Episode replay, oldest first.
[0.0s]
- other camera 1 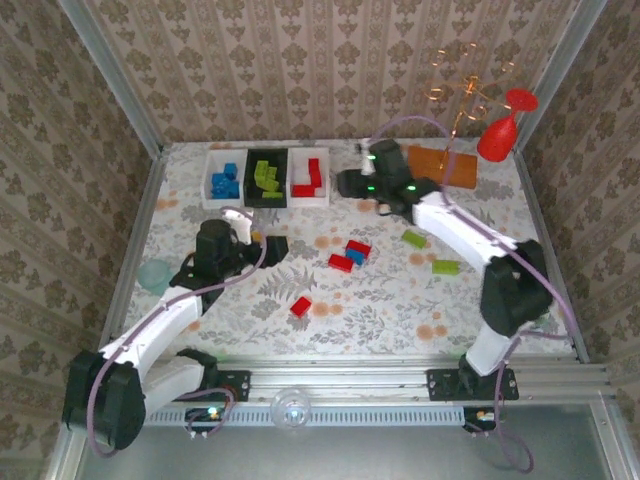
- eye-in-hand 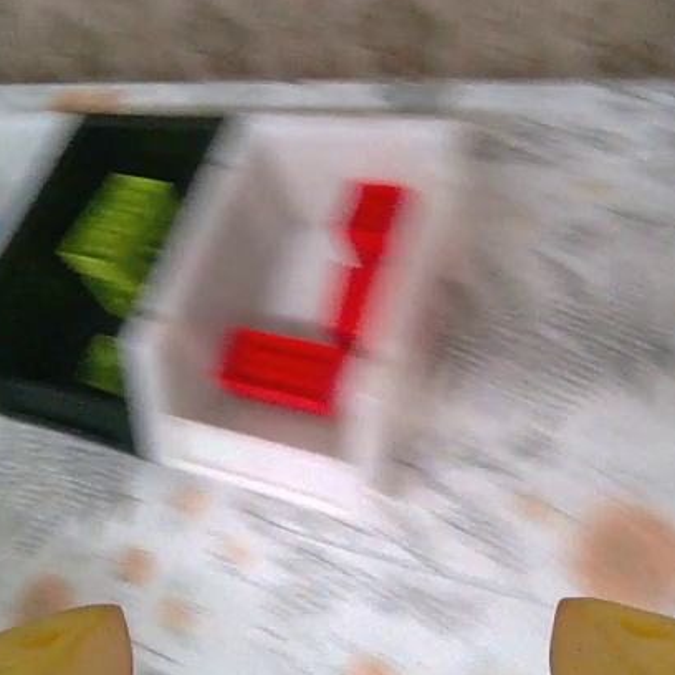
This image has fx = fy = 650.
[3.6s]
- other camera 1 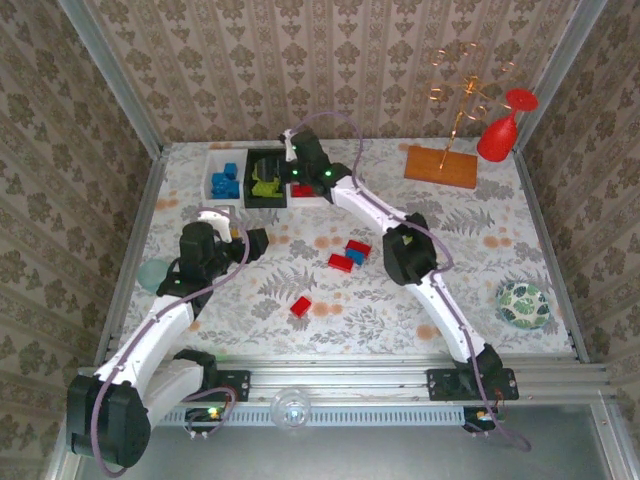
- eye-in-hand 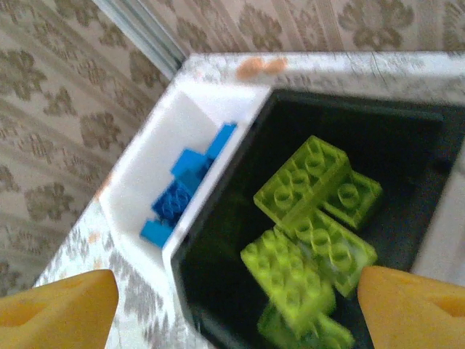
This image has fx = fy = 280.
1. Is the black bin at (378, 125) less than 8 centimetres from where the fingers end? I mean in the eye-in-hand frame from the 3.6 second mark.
nope
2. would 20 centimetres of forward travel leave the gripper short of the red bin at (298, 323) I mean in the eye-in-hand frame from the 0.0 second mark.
yep
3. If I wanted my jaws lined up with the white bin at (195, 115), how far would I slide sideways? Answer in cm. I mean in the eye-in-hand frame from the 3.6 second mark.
left by 4.1 centimetres
